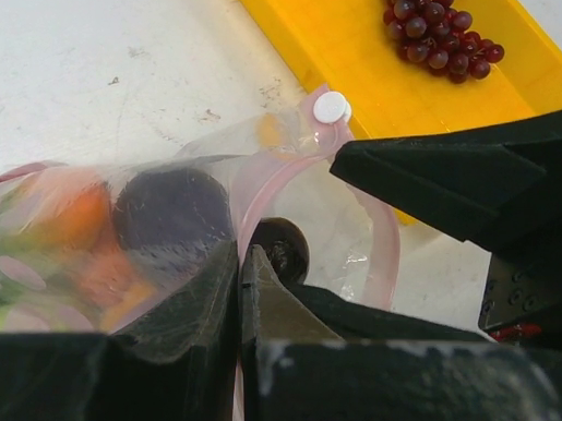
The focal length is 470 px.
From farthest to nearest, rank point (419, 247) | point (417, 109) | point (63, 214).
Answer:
point (417, 109)
point (419, 247)
point (63, 214)

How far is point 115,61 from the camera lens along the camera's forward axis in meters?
0.443

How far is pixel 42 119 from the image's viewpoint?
411 mm

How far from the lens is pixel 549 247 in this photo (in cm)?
16.8

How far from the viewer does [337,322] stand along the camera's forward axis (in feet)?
0.425

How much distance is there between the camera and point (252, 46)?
1.578 ft

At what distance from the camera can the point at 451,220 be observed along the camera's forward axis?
0.624 ft

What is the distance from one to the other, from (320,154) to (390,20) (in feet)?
1.140

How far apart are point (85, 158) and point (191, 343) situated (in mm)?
380

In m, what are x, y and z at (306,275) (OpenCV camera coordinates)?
(0.011, 0.030, 0.219)

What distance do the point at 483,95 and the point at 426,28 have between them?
105 millimetres

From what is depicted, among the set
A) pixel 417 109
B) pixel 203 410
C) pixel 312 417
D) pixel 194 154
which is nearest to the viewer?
pixel 312 417

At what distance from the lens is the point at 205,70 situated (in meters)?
0.462

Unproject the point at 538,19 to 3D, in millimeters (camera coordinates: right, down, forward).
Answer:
(314, -234, 581)

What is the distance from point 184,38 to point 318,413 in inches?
19.09

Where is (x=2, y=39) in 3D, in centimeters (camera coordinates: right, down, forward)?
(-26.1, -16.0, 42.5)

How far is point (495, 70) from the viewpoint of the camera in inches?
21.13

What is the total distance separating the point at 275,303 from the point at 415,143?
0.340 ft

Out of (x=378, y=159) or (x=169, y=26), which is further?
(x=169, y=26)

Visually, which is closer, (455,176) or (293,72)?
(455,176)

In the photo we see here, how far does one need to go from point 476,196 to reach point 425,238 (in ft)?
0.955

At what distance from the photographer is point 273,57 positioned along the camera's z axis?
483 mm

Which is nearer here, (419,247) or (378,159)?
(378,159)
